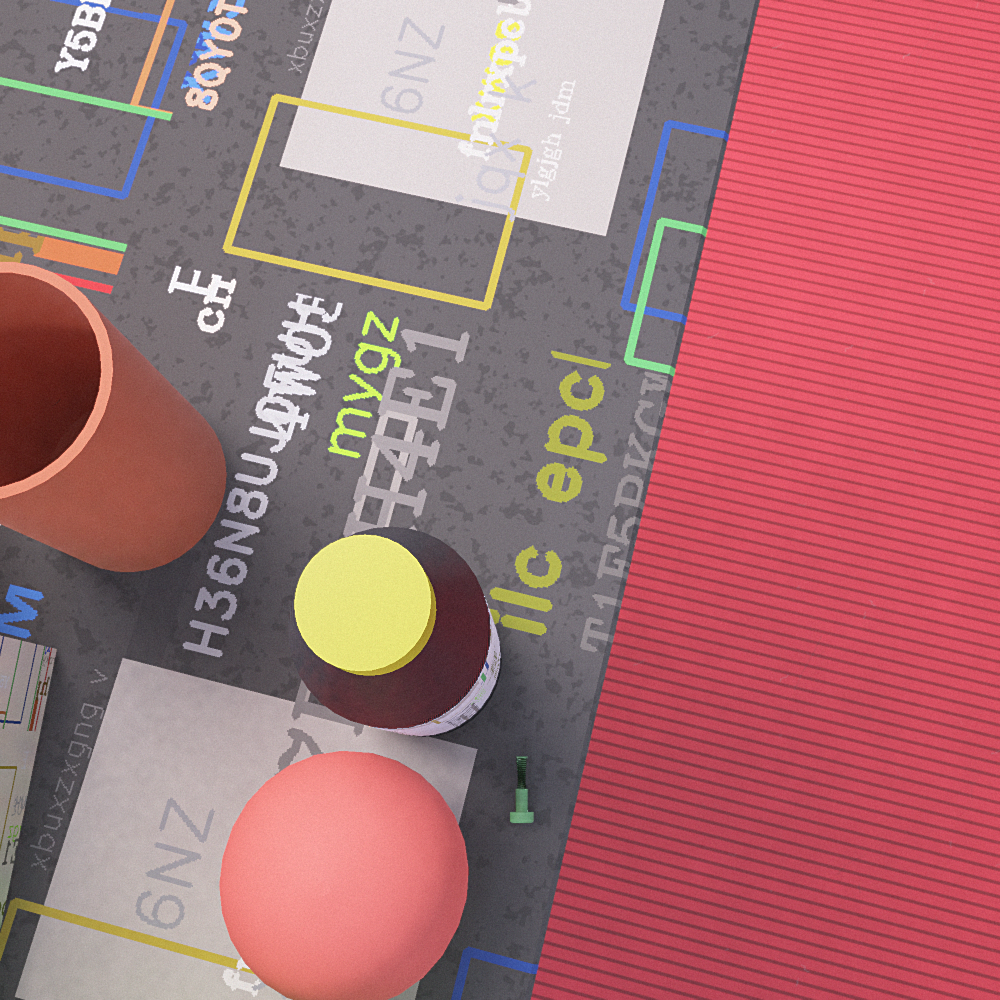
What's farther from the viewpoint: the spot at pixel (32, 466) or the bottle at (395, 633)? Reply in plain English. The spot at pixel (32, 466) is the farther one.
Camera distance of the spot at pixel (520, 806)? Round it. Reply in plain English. It's 37 cm away.
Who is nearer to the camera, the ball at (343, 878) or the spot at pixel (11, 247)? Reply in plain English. Closer: the ball at (343, 878)
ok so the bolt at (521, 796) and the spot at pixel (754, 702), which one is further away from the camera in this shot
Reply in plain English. The spot at pixel (754, 702) is further away.
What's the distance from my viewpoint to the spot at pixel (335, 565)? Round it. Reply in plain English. It's roughly 26 cm from the lens.
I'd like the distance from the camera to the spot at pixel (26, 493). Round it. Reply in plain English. The depth is 30 cm.
